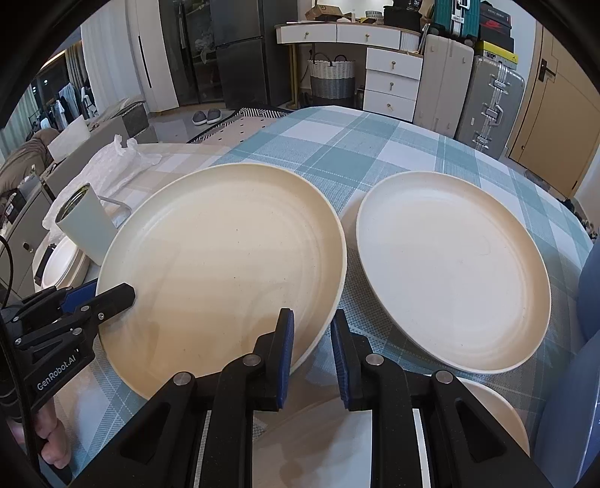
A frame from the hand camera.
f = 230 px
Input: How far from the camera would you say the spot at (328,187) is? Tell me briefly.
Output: The camera sees the spot at (328,187) at a depth of 25.5 cm.
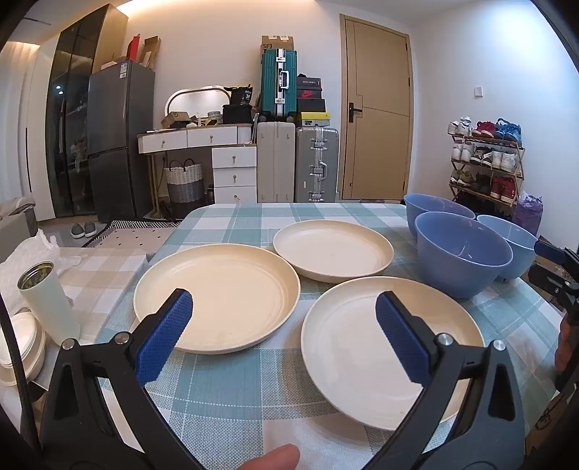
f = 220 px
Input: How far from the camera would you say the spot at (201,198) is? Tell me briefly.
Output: The camera sees the spot at (201,198) at a depth of 225.8 cm.
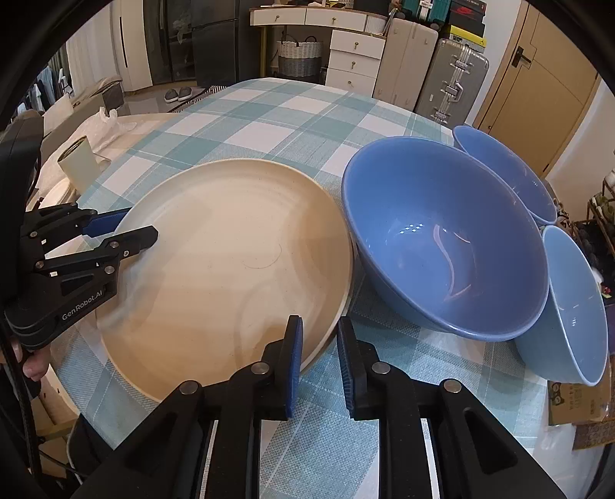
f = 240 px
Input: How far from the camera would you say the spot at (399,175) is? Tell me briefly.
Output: The camera sees the spot at (399,175) at a depth of 19.6 cm.
